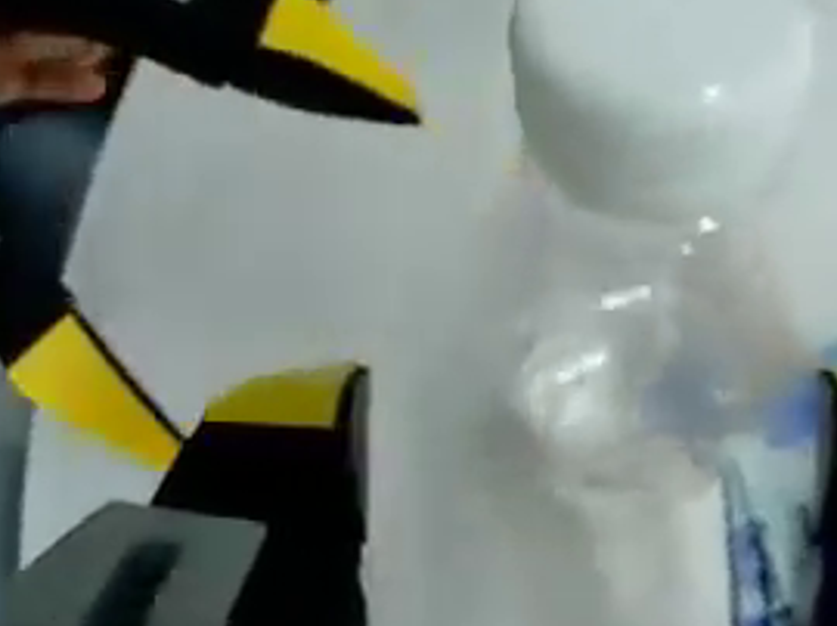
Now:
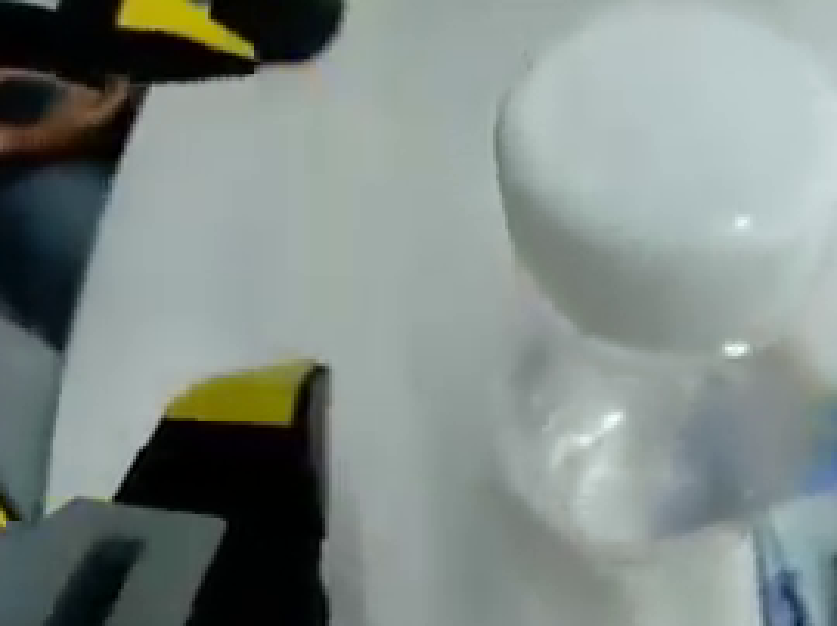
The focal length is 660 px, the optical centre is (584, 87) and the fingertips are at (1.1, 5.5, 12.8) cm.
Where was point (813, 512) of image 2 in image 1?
[779, 465]
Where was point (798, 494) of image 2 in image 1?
[765, 447]
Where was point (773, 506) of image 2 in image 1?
[742, 450]
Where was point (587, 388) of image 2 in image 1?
[572, 321]
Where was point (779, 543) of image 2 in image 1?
[747, 494]
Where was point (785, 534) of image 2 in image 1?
[753, 487]
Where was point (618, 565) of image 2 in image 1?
[594, 499]
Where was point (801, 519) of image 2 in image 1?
[768, 472]
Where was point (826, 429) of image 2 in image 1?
[791, 391]
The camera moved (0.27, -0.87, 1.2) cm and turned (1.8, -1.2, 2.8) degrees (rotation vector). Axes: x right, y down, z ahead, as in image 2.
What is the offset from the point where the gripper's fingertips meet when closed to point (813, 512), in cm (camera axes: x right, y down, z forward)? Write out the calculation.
In image 1: (779, 465)
Lens distortion: too large to triangulate
Depth ~ 16.0 cm
Right of the camera ~ 6.9 cm
Down from the camera ~ 12.9 cm
Offset = (right, down, depth) - fingertips = (6.9, 12.9, 16.0) - (1.1, 5.5, 12.8) = (5.8, 7.4, 3.2) cm
Between the fingers? no
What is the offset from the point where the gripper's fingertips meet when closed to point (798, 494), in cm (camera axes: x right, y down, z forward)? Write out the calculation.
In image 1: (765, 447)
Lens distortion: too large to triangulate
Depth ~ 16.5 cm
Right of the camera ~ 6.5 cm
Down from the camera ~ 12.4 cm
Offset = (right, down, depth) - fingertips = (6.5, 12.4, 16.5) - (1.1, 5.5, 12.8) = (5.4, 6.9, 3.7) cm
Between the fingers? no
